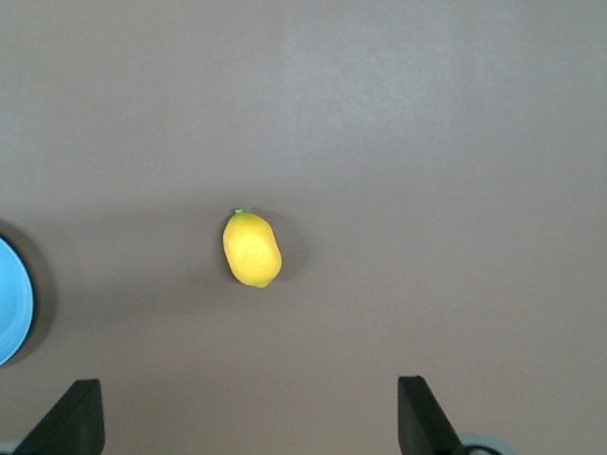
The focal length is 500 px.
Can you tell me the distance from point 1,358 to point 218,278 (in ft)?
0.897

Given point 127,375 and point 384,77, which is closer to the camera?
point 384,77

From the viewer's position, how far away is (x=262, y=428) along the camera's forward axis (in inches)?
25.43

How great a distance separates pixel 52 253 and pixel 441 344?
0.489 m

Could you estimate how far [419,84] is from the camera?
58.0 centimetres

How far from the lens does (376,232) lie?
0.609 m

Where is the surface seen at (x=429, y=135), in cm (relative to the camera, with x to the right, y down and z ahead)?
(14.8, -10.9, 59.1)

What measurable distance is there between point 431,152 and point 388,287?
0.558 feet

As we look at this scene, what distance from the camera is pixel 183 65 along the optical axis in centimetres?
56.5

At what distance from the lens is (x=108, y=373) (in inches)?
24.60

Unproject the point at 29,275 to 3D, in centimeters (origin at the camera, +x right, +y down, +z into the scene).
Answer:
(-33.2, 5.8, 59.5)

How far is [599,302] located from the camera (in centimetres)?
63.5

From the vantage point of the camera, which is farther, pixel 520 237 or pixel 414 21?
pixel 520 237

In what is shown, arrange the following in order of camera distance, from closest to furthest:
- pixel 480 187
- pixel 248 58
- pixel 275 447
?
pixel 248 58 → pixel 480 187 → pixel 275 447

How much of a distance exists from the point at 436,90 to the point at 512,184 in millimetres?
146

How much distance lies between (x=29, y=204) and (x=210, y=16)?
0.309 metres

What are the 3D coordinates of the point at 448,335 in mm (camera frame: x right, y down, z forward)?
(178, 132, 635)

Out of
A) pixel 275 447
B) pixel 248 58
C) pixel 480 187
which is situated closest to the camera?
pixel 248 58

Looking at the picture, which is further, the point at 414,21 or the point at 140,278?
the point at 140,278

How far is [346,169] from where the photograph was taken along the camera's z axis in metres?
0.594

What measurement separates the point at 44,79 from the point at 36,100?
0.085ft

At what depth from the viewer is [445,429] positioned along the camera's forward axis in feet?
0.398

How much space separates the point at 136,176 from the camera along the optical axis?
58.4cm
